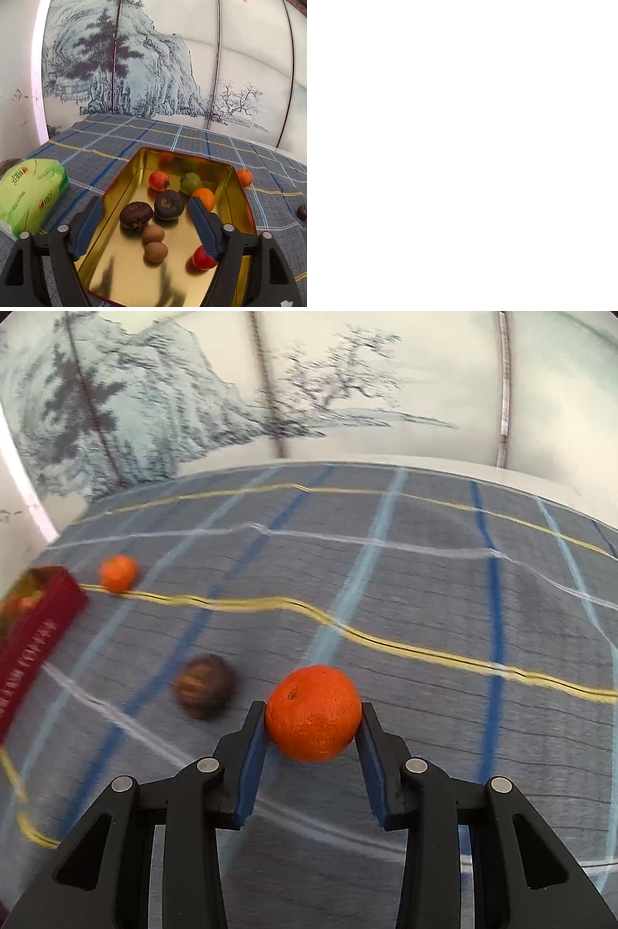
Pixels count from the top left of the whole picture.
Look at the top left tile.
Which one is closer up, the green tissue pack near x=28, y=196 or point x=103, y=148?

The green tissue pack near x=28, y=196.

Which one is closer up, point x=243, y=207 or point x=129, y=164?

Point x=243, y=207.

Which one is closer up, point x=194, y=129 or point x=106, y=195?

Point x=106, y=195.

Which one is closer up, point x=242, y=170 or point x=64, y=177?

Point x=64, y=177.

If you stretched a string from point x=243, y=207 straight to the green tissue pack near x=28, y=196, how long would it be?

27.3 cm.

